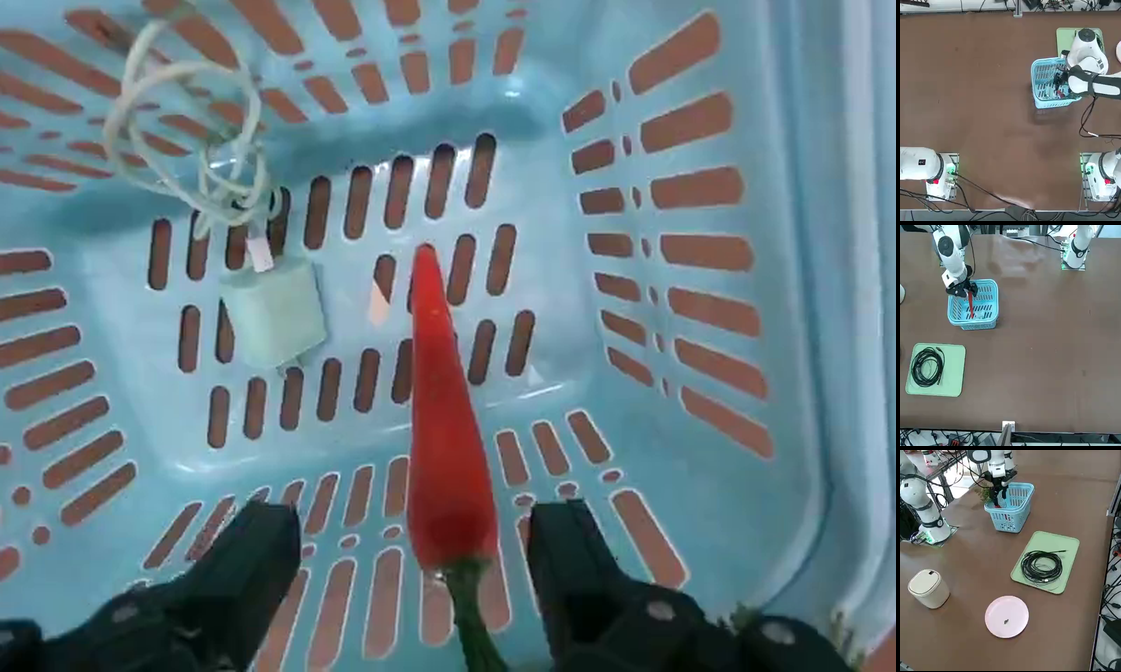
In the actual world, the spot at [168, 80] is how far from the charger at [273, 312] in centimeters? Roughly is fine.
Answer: About 11 cm.
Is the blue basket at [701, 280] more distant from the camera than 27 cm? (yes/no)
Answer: No.
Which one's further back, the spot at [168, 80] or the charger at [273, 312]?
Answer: The charger at [273, 312].
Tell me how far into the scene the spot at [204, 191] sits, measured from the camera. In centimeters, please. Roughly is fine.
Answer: About 22 cm.
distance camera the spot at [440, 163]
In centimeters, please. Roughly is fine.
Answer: About 28 cm.
